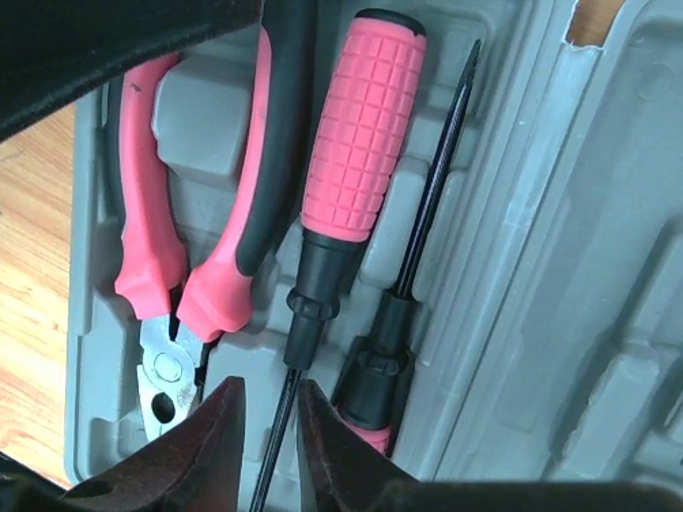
Please indicate whether the tool case at (573, 334) is to the left or right of the robot's gripper in the image. -> right
in the image, relative to the pink-handled screwdriver at (370, 96), is the tool case at (573, 334) left or right? -> right
Down or up in the picture: which way must the pink-handled screwdriver at (370, 96) go to end up at the tool case at (573, 334)? -> down
Does a forward translation of 3 cm carry the gripper's fingertips past the point level with the pink-handled screwdriver at (370, 96)? -> no
